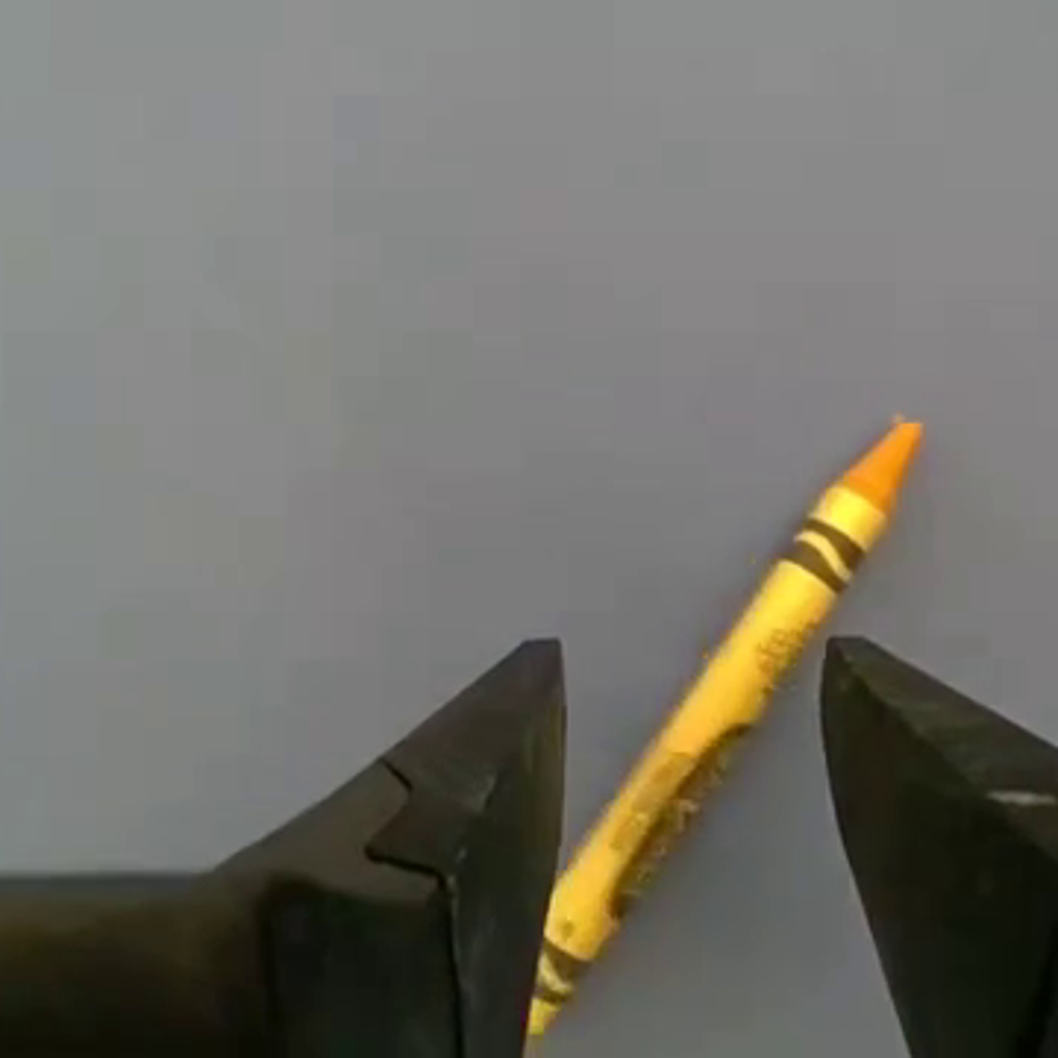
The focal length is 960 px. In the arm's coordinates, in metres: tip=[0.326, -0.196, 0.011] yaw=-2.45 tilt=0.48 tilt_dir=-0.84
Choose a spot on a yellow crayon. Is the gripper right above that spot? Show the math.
Yellow crayon: pixel (747, 683)
Where the gripper would land: (695, 683)
Offset right in the picture ≈ 0.006 m
Offset up in the picture ≈ 0.000 m
Picture right, in the arm's axes = (cos(yaw), sin(yaw)) = (cos(-2.45), sin(-2.45)) = (-0.770, -0.638)
Picture up, in the arm's axes = (-sin(yaw), cos(yaw)) = (0.638, -0.770)
Move = offset right × picture right + offset up × picture up = 0.006 × (-0.770, -0.638) + 0.000 × (0.638, -0.770) = (-0.005, -0.004) m
Goal = tip + move = (0.326, -0.196) + (-0.005, -0.004) = (0.321, -0.200) m
Length of the move = √((-0.005)² + (-0.004)²) = 0.006 m
Lined up (within 0.02 m)? 0.006 < 0.02, so yes
